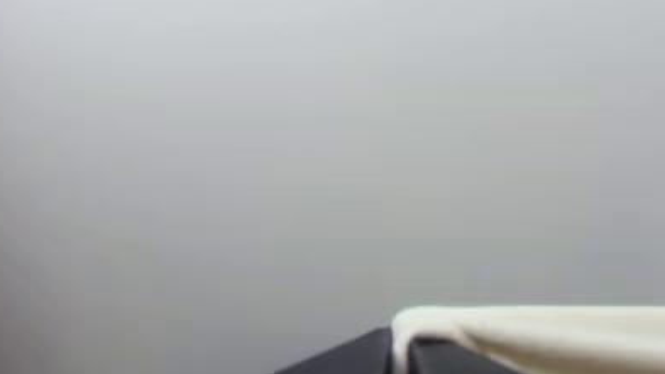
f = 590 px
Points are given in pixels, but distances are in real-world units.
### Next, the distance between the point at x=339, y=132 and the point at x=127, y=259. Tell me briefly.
Straight line: 15.7 centimetres.

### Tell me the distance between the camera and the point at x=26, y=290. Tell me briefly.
It's 36.5 centimetres away.

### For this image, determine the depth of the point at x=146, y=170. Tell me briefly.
It's roughly 34.8 centimetres from the lens.

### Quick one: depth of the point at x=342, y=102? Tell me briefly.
Depth: 33.5 centimetres.

